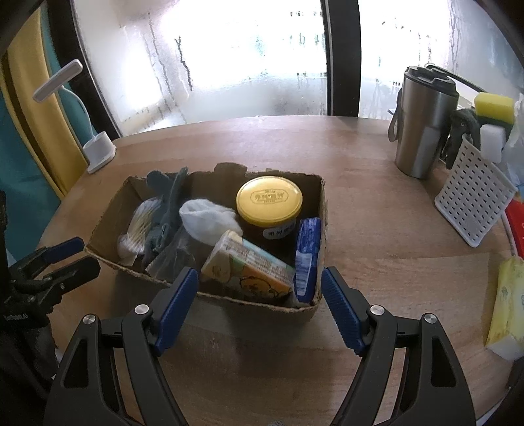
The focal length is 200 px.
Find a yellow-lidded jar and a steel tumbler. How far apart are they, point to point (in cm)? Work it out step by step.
Yellow-lidded jar: pixel (269, 200), depth ~ 17.1 cm
Steel tumbler: pixel (422, 125), depth ~ 18.5 cm
Difference in the image plane ~ 23.8 cm
Depth difference = 18.5 - 17.1 = 1.4 cm
Distance = sqrt(difference in the image plane**2 + depth difference**2) = sqrt(23.8**2 + 1.4**2) = 23.8 cm
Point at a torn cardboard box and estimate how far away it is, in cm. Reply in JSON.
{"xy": [229, 308], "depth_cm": 18.5}
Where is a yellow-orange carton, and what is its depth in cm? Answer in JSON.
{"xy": [249, 269], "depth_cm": 13.7}
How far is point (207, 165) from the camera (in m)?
0.345
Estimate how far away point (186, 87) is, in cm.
46.0
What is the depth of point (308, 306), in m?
0.121
